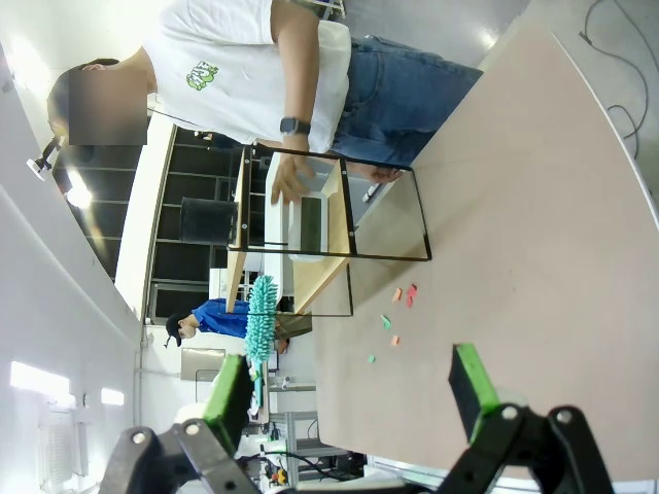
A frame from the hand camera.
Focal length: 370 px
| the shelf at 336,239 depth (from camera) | 0.660 m. |
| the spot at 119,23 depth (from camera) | 3.203 m. |
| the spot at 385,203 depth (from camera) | 0.844 m. |
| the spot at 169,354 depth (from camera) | 5.284 m. |
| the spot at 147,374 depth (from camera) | 5.081 m. |
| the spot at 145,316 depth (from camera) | 5.268 m. |
